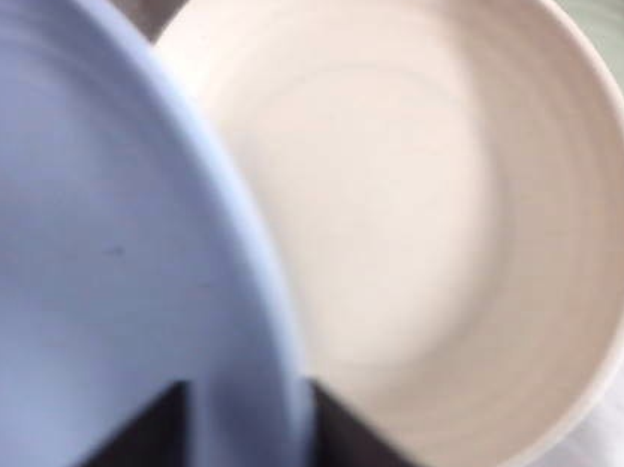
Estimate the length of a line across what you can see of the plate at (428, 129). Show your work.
True size ≈ 12.8 cm
Edge pixels: (282, 258), (622, 98)
Apparent size = √((622 − 282)² + (258 − 98)²) = 376 px
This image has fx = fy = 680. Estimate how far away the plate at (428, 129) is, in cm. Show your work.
Distance from the camera = focal length × true size / apparent size = 680 × 12.8 / 376 = 23.1 cm
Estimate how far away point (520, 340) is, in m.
0.230
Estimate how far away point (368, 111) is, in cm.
25.0
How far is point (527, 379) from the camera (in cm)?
22.5
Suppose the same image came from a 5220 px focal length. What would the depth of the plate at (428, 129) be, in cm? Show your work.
Distance from the camera = focal length × true size / apparent size = 5220 × 12.8 / 376 = 177.7 cm
